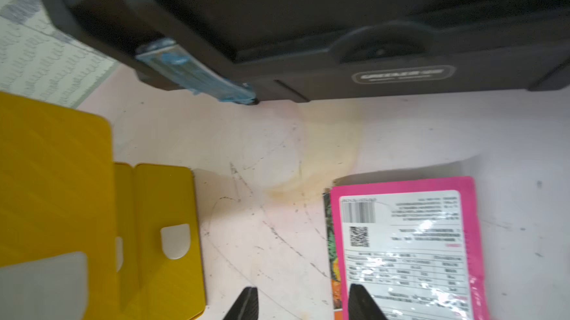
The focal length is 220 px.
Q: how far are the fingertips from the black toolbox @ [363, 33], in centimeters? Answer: 11.4 centimeters
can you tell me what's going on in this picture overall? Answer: a few items are sitting on a pale, scuffed surface, seen from above. there's a packet with a printed label and bright border, some yellow objects on the left, and a dark plastic case with a latch along the top. two dark gripper tips poke in at the bottom.
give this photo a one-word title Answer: workbench
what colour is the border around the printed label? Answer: the border is bright pink.
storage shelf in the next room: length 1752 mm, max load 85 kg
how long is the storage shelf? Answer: 1752 mm
